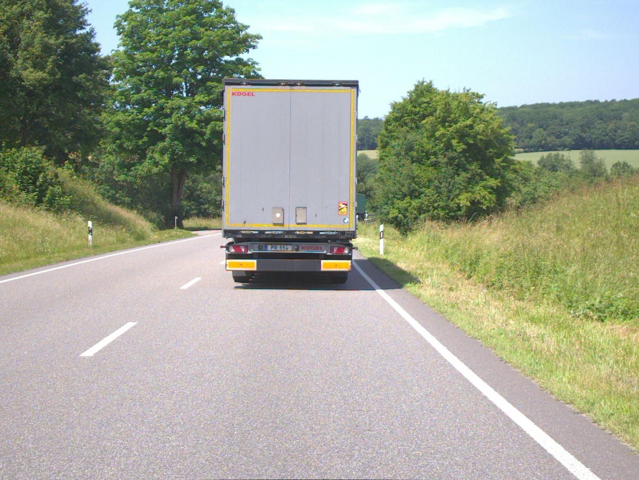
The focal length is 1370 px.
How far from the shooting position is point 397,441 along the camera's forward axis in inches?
359

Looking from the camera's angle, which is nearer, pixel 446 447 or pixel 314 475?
pixel 314 475

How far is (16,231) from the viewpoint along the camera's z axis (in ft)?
145

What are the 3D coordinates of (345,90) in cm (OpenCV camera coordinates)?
(47, -269, 2484)

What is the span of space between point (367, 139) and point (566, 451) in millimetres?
16131

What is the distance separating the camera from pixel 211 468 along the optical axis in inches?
318

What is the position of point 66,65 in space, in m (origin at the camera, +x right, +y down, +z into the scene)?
(-11.92, -8.16, 64.28)

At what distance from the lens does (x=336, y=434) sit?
30.8 ft

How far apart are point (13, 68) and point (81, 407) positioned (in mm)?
56951

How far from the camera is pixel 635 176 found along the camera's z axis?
134 feet

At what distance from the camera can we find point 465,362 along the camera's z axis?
45.8 ft

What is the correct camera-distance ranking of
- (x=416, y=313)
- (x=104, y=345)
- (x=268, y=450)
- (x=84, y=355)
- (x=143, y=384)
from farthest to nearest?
(x=416, y=313)
(x=104, y=345)
(x=84, y=355)
(x=143, y=384)
(x=268, y=450)

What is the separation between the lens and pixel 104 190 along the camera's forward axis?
7874 cm

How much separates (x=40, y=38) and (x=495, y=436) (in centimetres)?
5713

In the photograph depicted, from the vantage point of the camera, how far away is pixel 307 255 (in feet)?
91.3

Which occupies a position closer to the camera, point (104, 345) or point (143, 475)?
point (143, 475)

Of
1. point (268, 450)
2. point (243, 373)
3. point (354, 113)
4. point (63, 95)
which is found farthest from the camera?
point (63, 95)

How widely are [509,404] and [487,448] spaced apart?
2.04m

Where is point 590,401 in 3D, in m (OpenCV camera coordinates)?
(2.10, 1.25, 10.67)

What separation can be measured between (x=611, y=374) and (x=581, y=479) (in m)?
4.28

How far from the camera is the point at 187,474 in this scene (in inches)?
312

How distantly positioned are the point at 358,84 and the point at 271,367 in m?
12.2

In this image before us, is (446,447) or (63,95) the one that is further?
(63,95)
